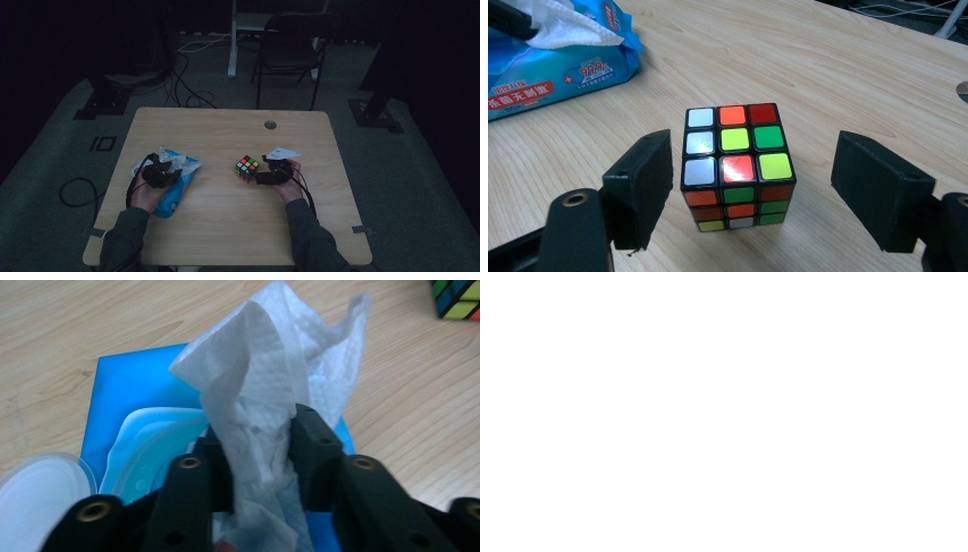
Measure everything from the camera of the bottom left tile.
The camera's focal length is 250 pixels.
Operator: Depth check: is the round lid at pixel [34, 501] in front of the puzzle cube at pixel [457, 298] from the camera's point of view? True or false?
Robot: true
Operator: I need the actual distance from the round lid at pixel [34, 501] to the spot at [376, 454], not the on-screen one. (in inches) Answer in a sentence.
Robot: The real-world distance between the round lid at pixel [34, 501] and the spot at [376, 454] is approximately 7.2 in.
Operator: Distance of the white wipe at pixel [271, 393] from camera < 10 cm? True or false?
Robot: true
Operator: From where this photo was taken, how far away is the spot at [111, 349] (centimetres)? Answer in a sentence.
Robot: The camera sees the spot at [111, 349] at a depth of 21.5 cm.
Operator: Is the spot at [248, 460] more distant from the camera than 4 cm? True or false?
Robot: true
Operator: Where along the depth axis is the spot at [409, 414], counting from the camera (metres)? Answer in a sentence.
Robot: The distance between the lens and the spot at [409, 414] is 0.168 m.
